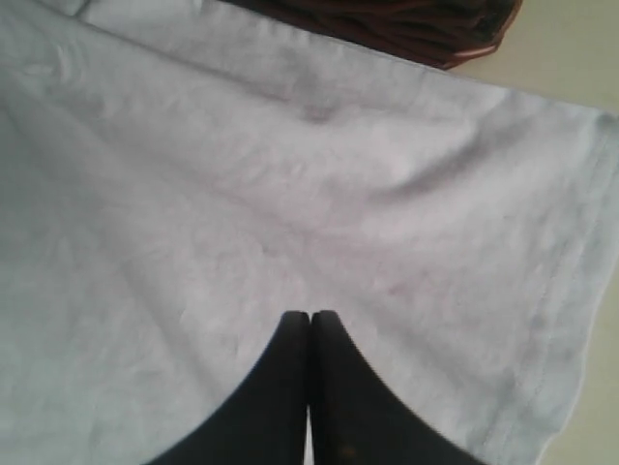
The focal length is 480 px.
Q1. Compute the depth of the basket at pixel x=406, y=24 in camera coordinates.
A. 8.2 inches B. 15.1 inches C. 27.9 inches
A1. A

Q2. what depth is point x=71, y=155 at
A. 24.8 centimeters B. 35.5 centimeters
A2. A

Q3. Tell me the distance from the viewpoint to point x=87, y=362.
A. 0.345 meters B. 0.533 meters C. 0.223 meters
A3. C

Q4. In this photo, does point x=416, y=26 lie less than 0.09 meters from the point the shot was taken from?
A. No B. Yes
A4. A

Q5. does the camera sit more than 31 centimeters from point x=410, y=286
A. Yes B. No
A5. B

